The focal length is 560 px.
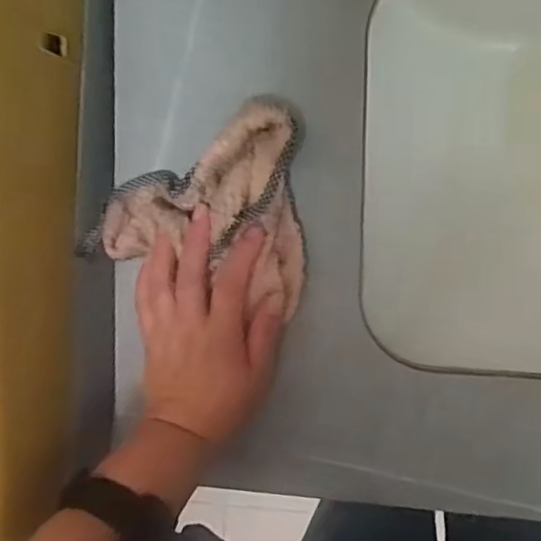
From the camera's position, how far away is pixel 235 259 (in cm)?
39.0

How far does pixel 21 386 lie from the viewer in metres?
0.42

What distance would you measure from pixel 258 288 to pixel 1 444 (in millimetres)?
207

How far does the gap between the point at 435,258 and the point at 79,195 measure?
0.891 ft

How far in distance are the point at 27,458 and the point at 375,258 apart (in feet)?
0.94

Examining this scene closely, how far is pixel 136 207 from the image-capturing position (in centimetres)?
41.9

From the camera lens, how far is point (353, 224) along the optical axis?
392 millimetres

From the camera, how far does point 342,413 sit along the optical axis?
1.339ft

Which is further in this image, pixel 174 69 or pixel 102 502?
pixel 174 69

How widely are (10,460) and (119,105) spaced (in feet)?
0.85

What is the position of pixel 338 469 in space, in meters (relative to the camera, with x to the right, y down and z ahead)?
(0.051, 0.141, 0.410)

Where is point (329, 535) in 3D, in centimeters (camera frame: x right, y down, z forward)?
(7.4, 31.4, 69.0)

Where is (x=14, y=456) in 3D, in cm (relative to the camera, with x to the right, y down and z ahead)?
(-17.5, 12.8, 43.0)

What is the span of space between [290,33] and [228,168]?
10.9 cm

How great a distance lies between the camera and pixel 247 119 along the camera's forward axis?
36.7 cm

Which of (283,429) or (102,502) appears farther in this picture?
(283,429)

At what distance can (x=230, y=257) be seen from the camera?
391 mm

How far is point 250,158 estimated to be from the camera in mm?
372

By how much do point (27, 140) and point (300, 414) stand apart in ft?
0.86

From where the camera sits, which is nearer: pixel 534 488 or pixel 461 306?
pixel 534 488

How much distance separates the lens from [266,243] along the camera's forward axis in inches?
15.38
